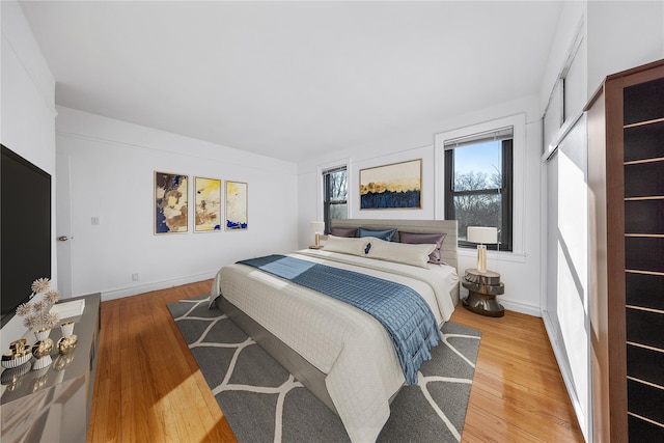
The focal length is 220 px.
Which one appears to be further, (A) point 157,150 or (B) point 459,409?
(A) point 157,150

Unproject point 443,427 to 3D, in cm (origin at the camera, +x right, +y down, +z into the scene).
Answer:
(64, 119, 129)

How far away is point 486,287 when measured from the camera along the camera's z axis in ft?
8.41

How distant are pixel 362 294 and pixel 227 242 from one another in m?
3.49

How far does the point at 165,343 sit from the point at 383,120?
3.71 meters

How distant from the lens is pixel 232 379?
1.67 metres

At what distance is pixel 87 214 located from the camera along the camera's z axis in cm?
300

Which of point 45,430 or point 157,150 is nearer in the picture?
point 45,430

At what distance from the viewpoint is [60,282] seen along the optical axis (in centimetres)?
283

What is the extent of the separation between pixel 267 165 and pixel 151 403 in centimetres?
428

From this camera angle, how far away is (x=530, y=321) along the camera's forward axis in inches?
98.5

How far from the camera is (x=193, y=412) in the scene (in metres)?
1.41

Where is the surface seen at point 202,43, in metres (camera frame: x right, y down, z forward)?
(-1.03, -1.43, 1.79)

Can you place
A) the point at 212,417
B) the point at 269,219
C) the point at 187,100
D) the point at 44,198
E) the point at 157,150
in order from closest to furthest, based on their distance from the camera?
1. the point at 212,417
2. the point at 44,198
3. the point at 187,100
4. the point at 157,150
5. the point at 269,219

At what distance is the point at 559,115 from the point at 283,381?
3076 mm

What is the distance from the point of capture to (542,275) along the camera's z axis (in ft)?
8.38

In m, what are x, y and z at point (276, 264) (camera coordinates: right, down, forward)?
(-0.68, 0.52, 2.75)

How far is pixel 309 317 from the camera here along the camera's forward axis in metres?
1.56

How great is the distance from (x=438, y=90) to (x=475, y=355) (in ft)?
8.78

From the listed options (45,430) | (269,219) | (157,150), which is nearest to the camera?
(45,430)

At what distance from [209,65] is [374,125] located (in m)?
2.24

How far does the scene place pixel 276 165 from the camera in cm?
518

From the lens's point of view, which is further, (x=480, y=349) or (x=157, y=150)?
(x=157, y=150)
